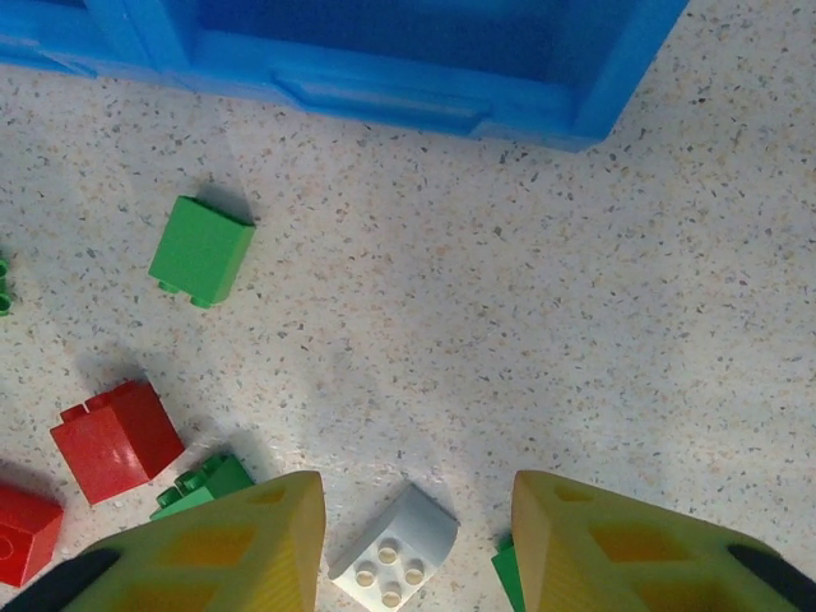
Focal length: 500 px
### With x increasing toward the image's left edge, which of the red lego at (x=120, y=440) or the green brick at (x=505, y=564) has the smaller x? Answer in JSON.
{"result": "the green brick"}

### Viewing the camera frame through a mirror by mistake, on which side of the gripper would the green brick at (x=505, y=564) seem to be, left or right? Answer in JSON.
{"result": "left"}

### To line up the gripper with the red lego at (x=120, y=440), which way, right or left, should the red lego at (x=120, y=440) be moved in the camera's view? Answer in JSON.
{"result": "right"}

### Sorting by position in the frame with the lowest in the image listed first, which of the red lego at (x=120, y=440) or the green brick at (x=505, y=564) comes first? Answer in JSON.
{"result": "the green brick"}

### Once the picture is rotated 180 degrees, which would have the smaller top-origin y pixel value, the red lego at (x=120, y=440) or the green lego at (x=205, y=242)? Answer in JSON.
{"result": "the red lego"}

